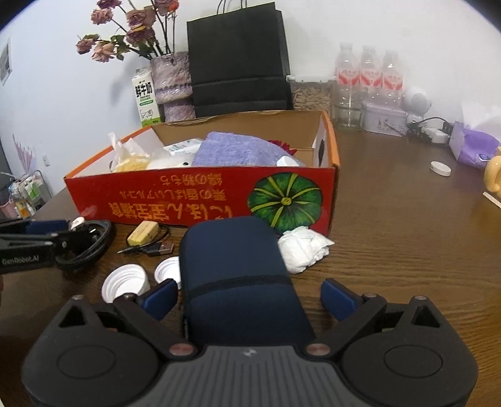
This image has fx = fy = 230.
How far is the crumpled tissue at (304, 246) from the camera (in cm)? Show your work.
Physical size: about 3.1 cm
Edge pixels: (293, 229), (315, 263)
Size in pixels = sqrt((315 - 293)^2 + (263 - 229)^2) = 40 px
Distance from the camera = focal length * physical size / size in pixels = 230 * 3.1 / 40 = 17.8 cm
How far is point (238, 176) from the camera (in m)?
0.174
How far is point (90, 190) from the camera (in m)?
0.228
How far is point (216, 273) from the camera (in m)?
0.127
